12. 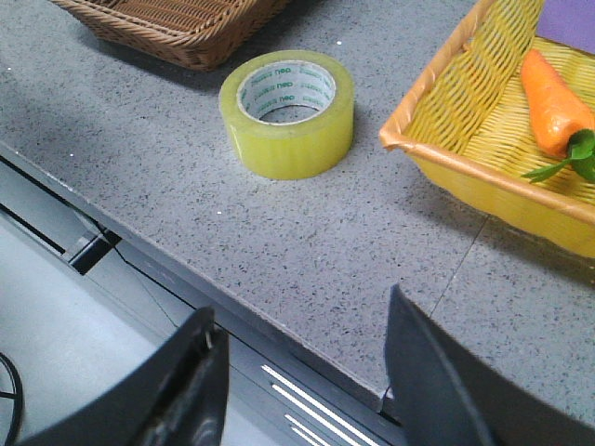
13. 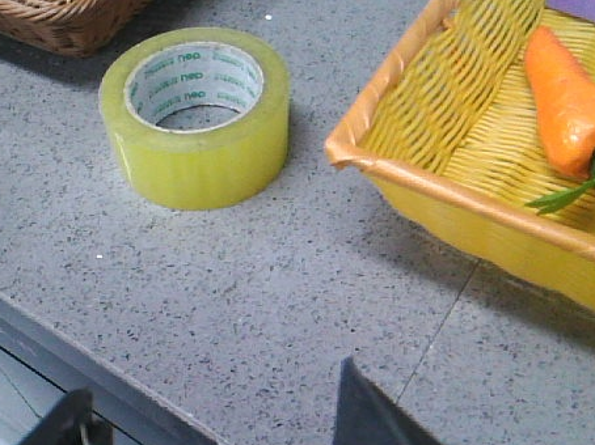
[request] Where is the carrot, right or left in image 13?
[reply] right
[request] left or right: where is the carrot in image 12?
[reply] right
